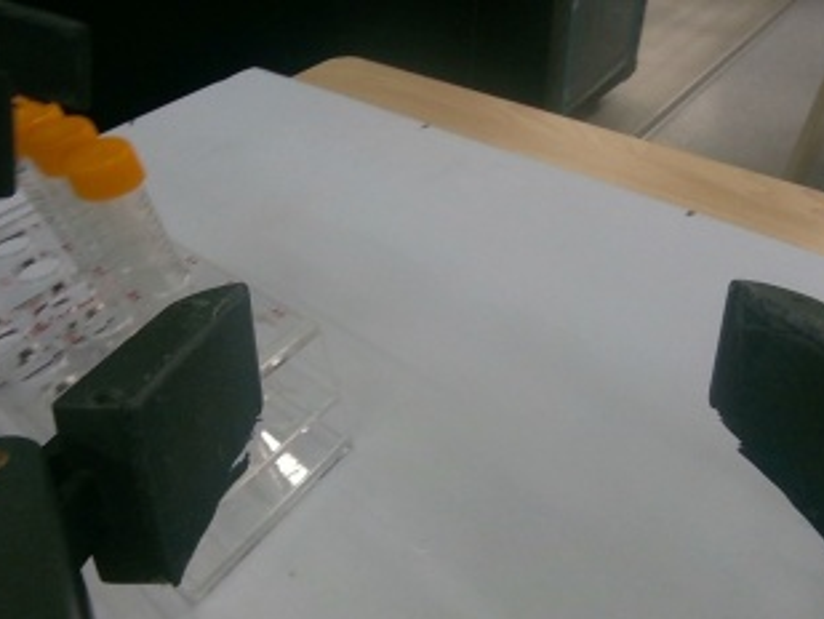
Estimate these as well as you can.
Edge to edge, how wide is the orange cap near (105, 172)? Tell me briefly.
The real width of the orange cap near (105, 172) is roughly 2 cm.
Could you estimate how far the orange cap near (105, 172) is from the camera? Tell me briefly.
The orange cap near (105, 172) has a depth from the camera of 17 cm.
